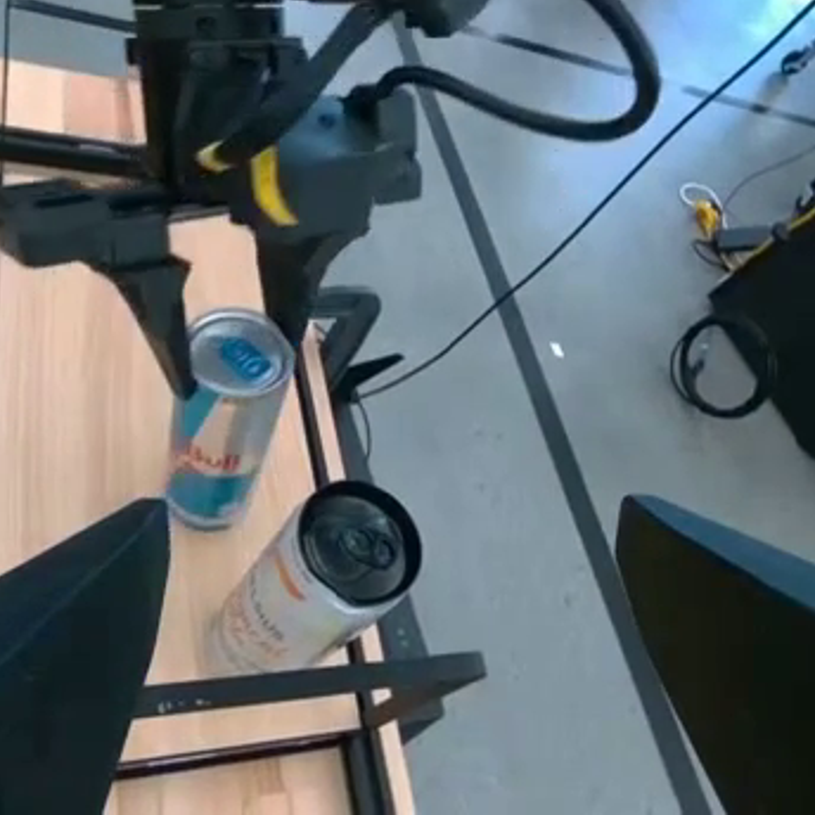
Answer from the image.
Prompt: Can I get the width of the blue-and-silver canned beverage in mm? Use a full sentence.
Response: The breadth of the blue-and-silver canned beverage is about 48 millimetres.

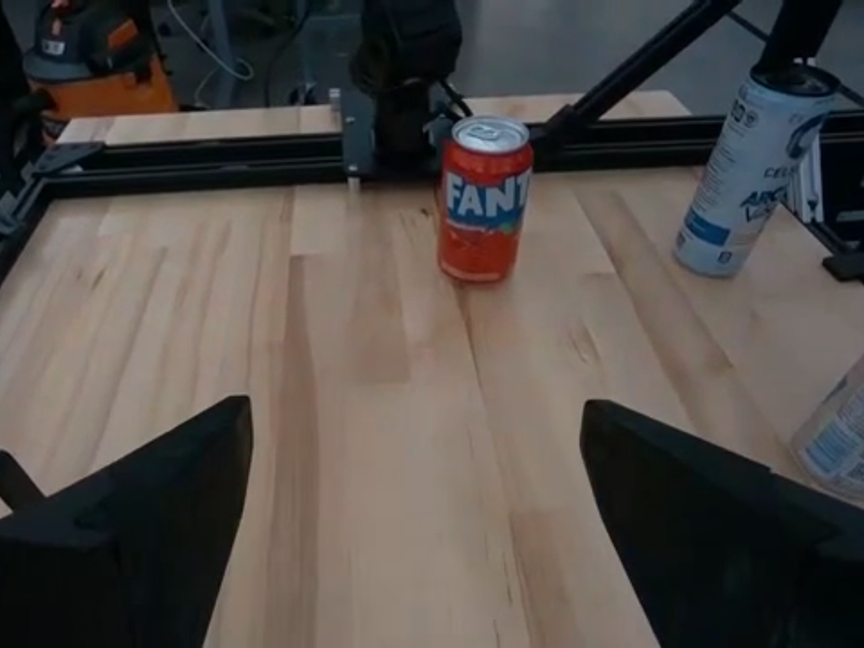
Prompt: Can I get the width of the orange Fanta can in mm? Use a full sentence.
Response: The breadth of the orange Fanta can is about 63 millimetres.

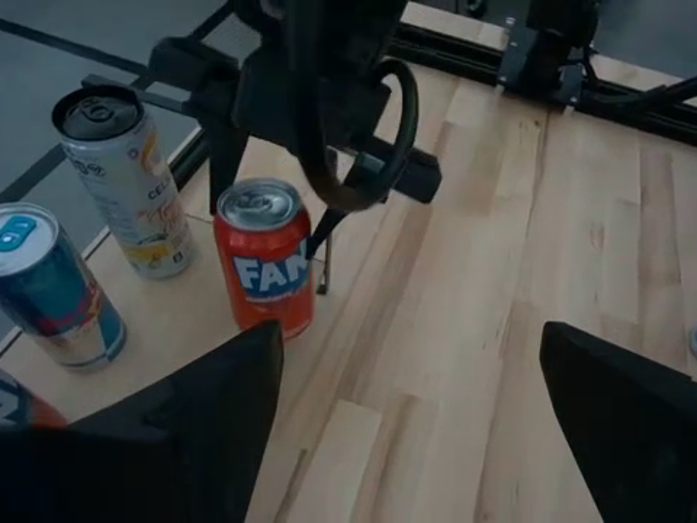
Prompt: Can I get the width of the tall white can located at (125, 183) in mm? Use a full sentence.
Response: The breadth of the tall white can located at (125, 183) is about 54 millimetres.

